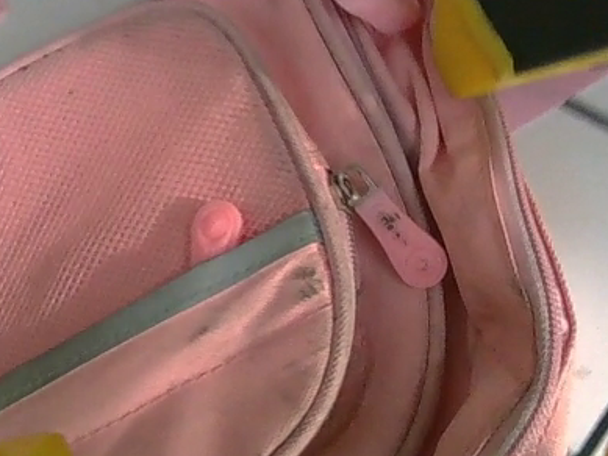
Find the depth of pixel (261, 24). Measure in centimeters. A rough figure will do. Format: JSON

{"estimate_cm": 18}

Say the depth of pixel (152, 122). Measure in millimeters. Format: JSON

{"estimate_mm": 168}

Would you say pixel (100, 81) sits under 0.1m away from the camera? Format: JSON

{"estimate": false}

